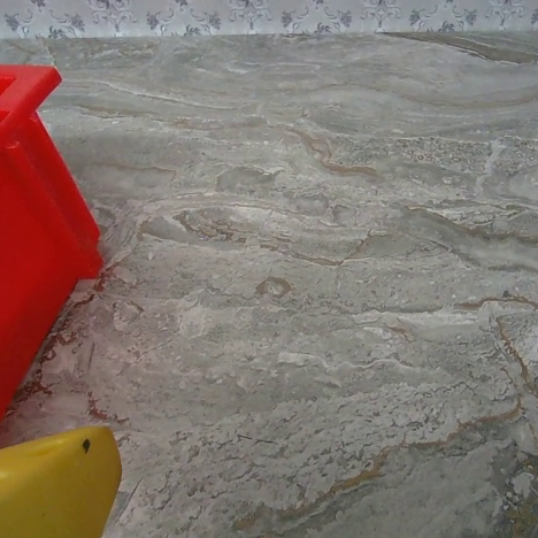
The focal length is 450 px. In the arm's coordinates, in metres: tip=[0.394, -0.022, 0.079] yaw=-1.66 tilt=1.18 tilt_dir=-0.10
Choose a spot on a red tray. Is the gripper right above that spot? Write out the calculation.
Red tray: at (30, 227)
Spot straight below the gripper: (335, 523)
Gap right in the picture ≈ -0.102 m
Gap up in the picture ≈ 0.076 m
Picture right, in the arm's axes = (cos(yaw), sin(yaw)) = (cos(-1.66), sin(-1.66)) = (-0.089, -0.996)
Picture up, in the arm's axes = (-sin(yaw), cos(yaw)) = (0.996, -0.089)
Move = gap right × picture right + gap up × picture up = -0.102 × (-0.089, -0.996) + 0.076 × (0.996, -0.089) = (0.085, 0.095) m
Goal = tip + move = (0.394, -0.022) + (0.085, 0.095) = (0.479, 0.073) m
Distance to move = √(0.085² + 0.095²) = 0.127 m
Lined up (within 0.02 m)? 0.127 ≥ 0.02, so no
